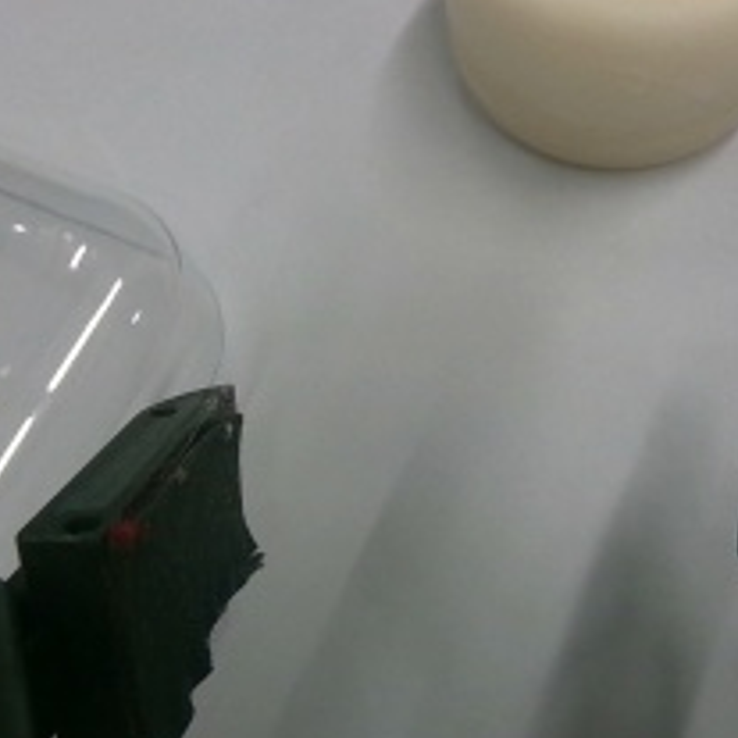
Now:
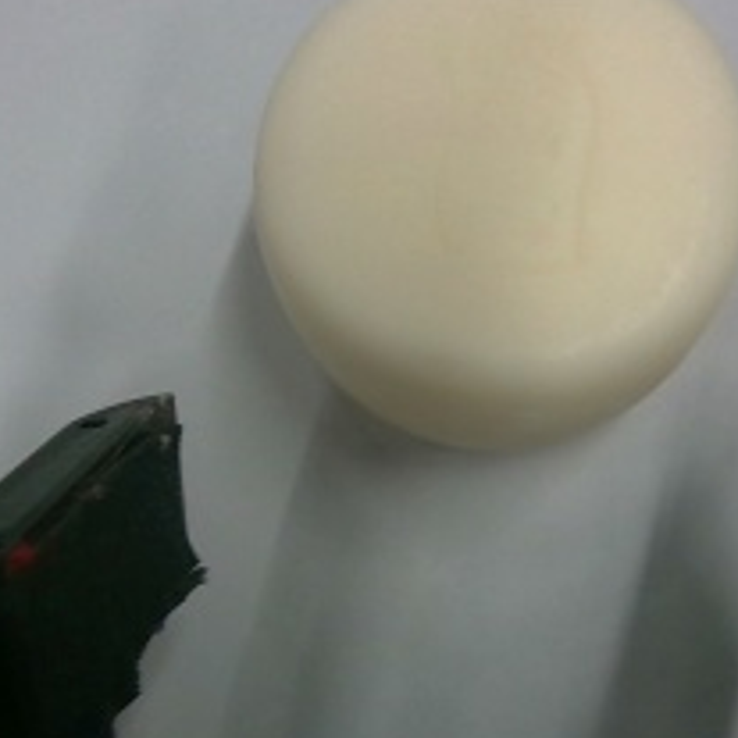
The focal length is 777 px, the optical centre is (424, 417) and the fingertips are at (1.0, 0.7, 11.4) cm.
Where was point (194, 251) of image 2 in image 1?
[380, 14]
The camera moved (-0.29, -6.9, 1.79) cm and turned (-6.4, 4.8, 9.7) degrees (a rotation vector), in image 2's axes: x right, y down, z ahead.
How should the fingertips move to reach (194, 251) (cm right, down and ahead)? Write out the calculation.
In image 1: (380, 14)
Lens distortion: small
Corrected for the turn = (380, 14) rotated by (6.4, -4.8, -9.7) degrees = (228, -89)
Shift in y = -89 − 251 = -340 px
Pixels from centre = -89 − 417 = -506 px
Depth = (focal length × move down − pixels from centre × move ahead) / shift = (777 × (-6.9) − (-506) × 1.79) / (-340) = (-5361.3 − (-905.74)) / (-340) = -4455.56 / (-340) = 13.1 cm
Right of the camera = (x − centre x) × depth / focal length = (194 − 424) × 13.1 / 777 = -3.9 cm
Down from the camera = (y − centre y) × depth / focal length = (251 − 417) × 13.1 / 777 = -2.8 cm
From the fingertips = (right, down, depth) − fingertips = (-3.9, -2.8, 13.1) − (1.0, 0.7, 11.4) = (-4.9, -3.5, 1.7) cm
Would closing now pinch that exact spot? no
